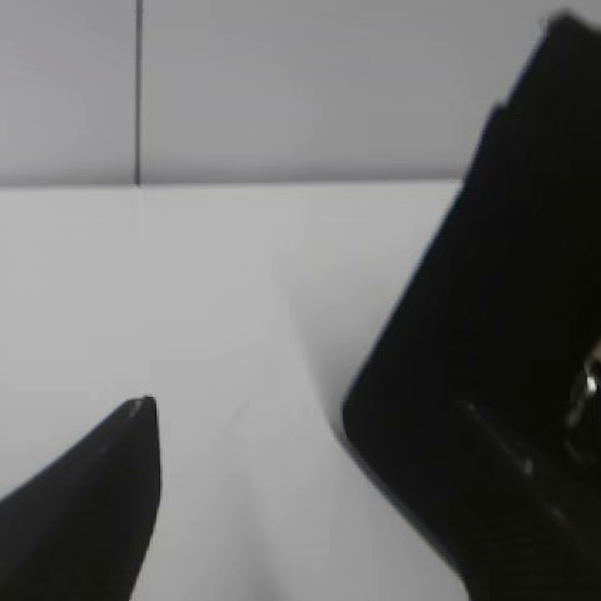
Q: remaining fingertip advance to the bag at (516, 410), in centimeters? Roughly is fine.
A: 7 centimeters
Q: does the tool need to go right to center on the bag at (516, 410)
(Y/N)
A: Y
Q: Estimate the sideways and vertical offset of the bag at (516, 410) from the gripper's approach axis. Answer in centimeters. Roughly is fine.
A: right 7 centimeters, down 4 centimeters
